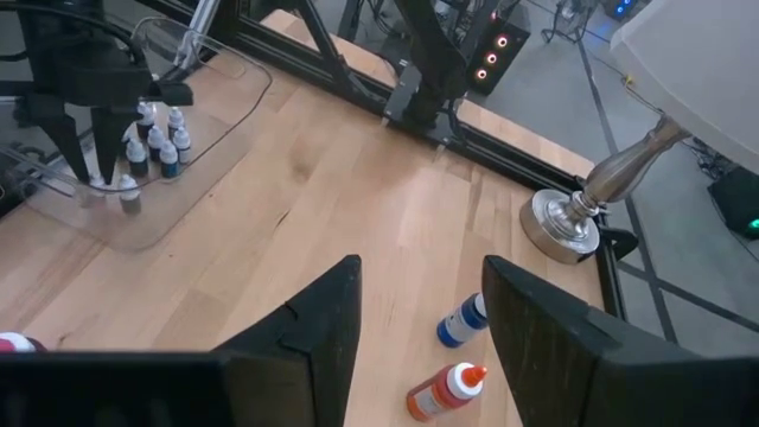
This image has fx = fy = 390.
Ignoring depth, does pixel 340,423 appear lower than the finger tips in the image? Yes.
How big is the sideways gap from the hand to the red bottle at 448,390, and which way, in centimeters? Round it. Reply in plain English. For the fingers to line up with the red bottle at 448,390, the hand should shift 5 centimeters to the right.
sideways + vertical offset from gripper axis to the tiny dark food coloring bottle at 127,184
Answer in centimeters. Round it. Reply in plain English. In the gripper's frame, pointing the fingers straight at the tiny dark food coloring bottle at 127,184 calls for a shift of 27 centimeters to the left and 6 centimeters down.
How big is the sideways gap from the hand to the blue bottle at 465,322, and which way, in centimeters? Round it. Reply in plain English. For the fingers to line up with the blue bottle at 465,322, the hand should shift 8 centimeters to the right.
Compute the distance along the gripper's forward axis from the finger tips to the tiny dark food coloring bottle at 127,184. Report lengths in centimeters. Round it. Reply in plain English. Along the tool axis, the tiny dark food coloring bottle at 127,184 sits beyond the tool tip by 28 centimeters.
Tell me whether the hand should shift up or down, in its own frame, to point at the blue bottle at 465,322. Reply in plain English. For pointing at the blue bottle at 465,322, the required vertical shift in the end effector's frame is down.
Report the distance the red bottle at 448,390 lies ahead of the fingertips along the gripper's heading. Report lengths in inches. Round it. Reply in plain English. Moving straight along its axis, the tool tip reaches the level of the red bottle at 448,390 after 6 inches.
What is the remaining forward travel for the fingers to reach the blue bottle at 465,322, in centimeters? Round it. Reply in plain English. Moving straight along its axis, the tool tip reaches the level of the blue bottle at 465,322 after 24 centimeters.
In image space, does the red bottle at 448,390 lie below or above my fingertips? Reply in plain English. In the frame, the red bottle at 448,390 is below the fingertips.
